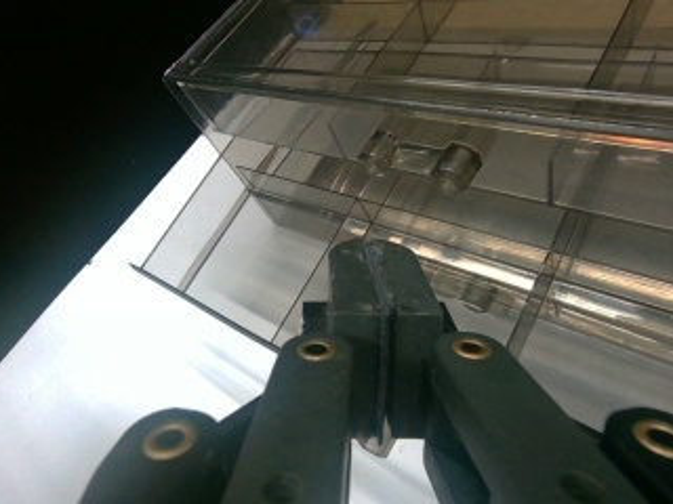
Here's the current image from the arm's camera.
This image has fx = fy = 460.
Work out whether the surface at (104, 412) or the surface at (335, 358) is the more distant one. I'd go with the surface at (104, 412).
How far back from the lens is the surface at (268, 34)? About 203 millimetres.
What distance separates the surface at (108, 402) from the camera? Depth: 238 millimetres.
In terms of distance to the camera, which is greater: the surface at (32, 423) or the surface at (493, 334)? The surface at (32, 423) is deeper.
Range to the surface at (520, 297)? 187 millimetres, roughly.
